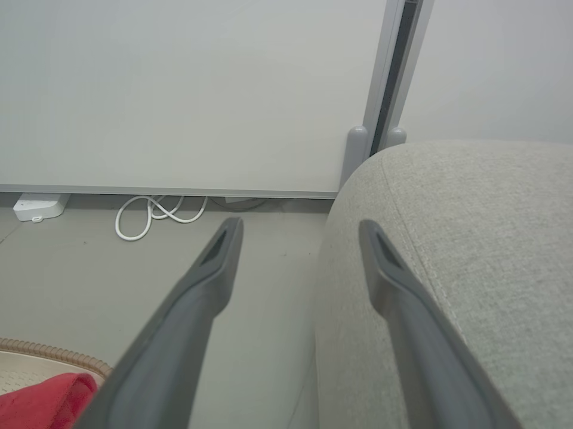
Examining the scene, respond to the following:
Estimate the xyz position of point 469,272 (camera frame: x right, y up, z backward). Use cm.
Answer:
(9.9, -3.2, -15.3)

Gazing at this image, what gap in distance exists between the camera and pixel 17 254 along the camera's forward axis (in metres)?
0.610

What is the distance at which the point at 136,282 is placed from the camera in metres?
0.570

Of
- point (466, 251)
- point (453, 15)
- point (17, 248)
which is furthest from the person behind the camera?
point (17, 248)

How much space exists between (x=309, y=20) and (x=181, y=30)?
208mm

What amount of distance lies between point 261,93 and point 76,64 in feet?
1.044

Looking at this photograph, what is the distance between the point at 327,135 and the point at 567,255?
490 millimetres

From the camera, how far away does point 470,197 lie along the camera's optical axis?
198 mm

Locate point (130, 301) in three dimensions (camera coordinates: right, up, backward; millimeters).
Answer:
(-280, -157, -535)

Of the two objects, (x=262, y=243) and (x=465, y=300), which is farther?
(x=262, y=243)

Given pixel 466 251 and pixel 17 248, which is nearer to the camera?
pixel 466 251

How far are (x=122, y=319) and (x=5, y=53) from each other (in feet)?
1.630

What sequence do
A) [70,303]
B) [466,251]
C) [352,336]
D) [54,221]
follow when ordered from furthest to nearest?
[54,221] → [70,303] → [352,336] → [466,251]

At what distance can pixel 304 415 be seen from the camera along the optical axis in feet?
1.316

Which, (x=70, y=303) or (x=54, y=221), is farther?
(x=54, y=221)

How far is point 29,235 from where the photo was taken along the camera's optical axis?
2.145ft

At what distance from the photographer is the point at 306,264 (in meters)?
0.613

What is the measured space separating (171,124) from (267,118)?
0.614 feet

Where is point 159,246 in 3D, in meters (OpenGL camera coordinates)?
(-0.273, -0.069, -0.640)

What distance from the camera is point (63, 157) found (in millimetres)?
619

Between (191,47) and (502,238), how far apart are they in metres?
0.527

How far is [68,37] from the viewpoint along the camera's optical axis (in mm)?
480

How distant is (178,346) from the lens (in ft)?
0.212
